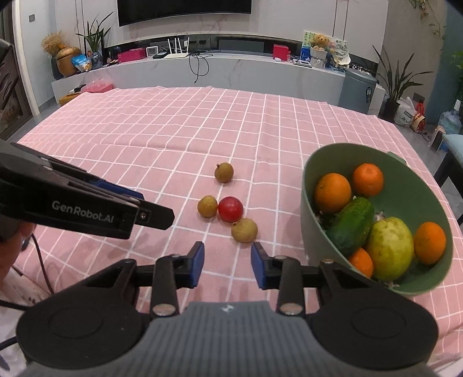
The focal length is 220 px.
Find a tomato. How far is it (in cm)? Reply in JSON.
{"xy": [230, 209], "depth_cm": 24.2}
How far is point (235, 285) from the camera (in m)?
0.200
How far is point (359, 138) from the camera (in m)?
0.415
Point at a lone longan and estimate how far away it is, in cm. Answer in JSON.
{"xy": [224, 172], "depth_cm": 28.7}
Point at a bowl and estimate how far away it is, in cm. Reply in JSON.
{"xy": [306, 209], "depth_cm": 16.8}
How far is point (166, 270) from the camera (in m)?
0.084
